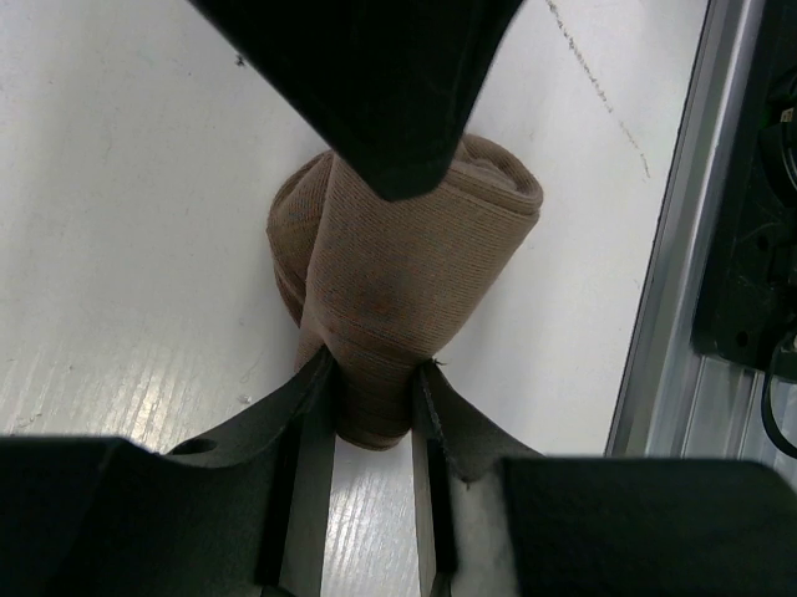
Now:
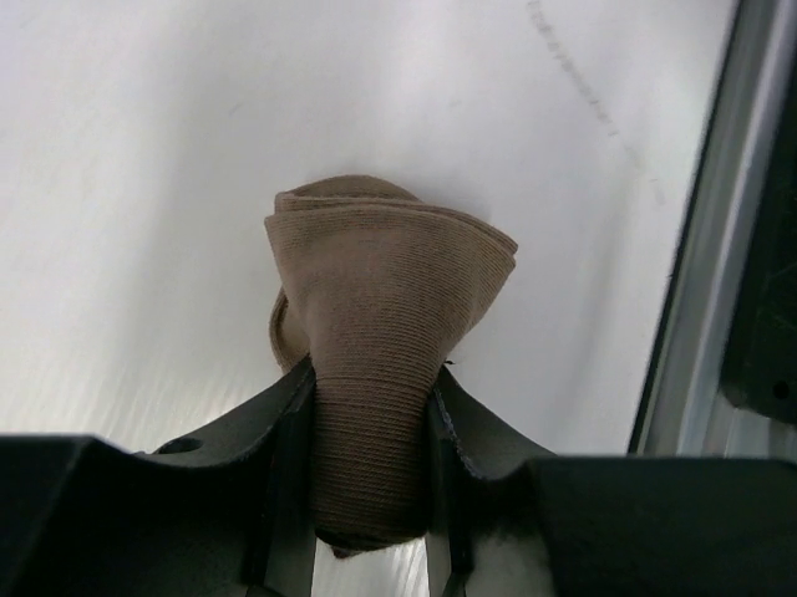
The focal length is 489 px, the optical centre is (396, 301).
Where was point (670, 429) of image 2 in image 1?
[653, 375]
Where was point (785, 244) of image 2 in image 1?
[747, 215]
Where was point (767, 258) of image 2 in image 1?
[733, 226]
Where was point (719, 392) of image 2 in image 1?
[692, 341]
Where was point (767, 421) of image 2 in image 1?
[729, 365]
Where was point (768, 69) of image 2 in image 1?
[736, 60]
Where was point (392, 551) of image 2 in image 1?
hidden
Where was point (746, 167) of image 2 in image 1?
[717, 146]
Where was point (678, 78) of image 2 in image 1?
[665, 64]
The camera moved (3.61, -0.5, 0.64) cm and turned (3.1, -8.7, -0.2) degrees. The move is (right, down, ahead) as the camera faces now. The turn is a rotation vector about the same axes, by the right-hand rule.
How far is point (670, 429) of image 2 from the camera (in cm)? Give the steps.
In image 1: (653, 375)
Lens distortion: small
Corrected for the turn = (653, 375) rotated by (-3.1, 8.7, 0.2) degrees = (760, 412)
Disparity in x = 760 - 670 = 90 px
Pixels from centre = 760 - 396 = 364 px
Depth = (focal length * move right - pixels from centre * move ahead) / disparity = (489 * 3.61 - 364 * 0.64) / 90 = (1765.29 - 232.96) / 90 = 1532.33 / 90 = 17.0 cm
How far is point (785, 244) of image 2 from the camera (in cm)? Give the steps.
In image 1: (747, 215)
Lens distortion: small
Corrected for the turn = (747, 215) rotated by (-3.1, 8.7, 0.2) degrees = (871, 234)
Disparity in x = 871 - 785 = 86 px
Pixels from centre = 871 - 396 = 475 px
Depth = (focal length * move right - pixels from centre * move ahead) / disparity = (489 * 3.61 - 475 * 0.64) / 86 = (1765.29 - 304) / 86 = 1461.29 / 86 = 17.0 cm
